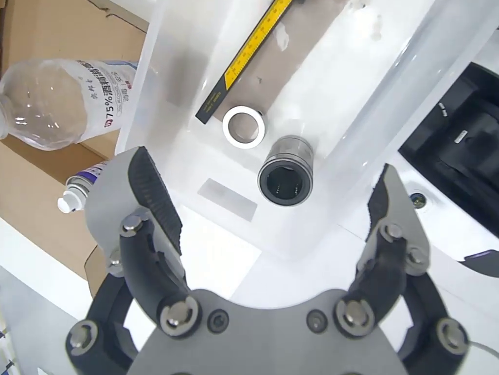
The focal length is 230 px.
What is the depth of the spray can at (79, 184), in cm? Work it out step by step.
Real span ≈ 5.1 cm
Opposite edges: (65, 213), (89, 167)
Span in the image = √((89 - 65)² + (213 - 167)²) = 52 px
Distance = focal length × real span / span in the image = 230 × 5.1 / 52 = 22.6 cm
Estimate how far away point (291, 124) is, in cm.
26.7
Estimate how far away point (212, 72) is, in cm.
26.1
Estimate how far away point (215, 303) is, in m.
0.063
